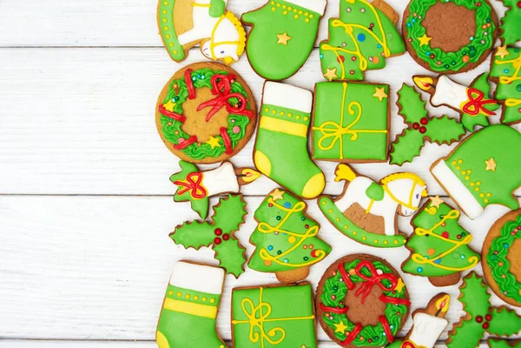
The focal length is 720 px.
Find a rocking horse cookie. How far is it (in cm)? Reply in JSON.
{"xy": [373, 206], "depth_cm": 54.0}
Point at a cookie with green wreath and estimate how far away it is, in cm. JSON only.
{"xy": [206, 113], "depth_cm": 53.9}
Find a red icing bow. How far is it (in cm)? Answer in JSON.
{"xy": [224, 98], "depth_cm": 53.4}
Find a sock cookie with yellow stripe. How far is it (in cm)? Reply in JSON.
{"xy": [286, 140], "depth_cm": 54.1}
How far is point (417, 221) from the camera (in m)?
0.543
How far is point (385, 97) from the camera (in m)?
0.541
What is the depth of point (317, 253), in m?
0.544
